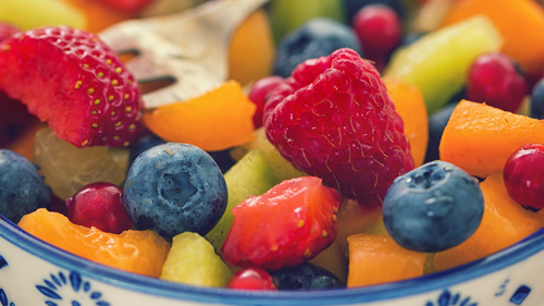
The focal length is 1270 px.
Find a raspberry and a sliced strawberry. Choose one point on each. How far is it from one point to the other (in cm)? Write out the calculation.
Raspberry: at (340, 125), depth ≈ 19.9 cm
Sliced strawberry: at (71, 85), depth ≈ 20.5 cm
Gap in the image plane ≈ 4.4 cm
Depth gap = 20.5 - 19.9 = 0.6 cm
Distance = √(gap in the image plane² + depth gap²) = √(4.4² + 0.6²) = 4.4 cm
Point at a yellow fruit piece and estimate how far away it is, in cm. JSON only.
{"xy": [100, 243], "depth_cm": 18.8}
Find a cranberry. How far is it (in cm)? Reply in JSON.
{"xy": [539, 175], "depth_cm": 18.9}
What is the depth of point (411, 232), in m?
0.181
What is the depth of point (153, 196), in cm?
19.2
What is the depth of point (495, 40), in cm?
23.3
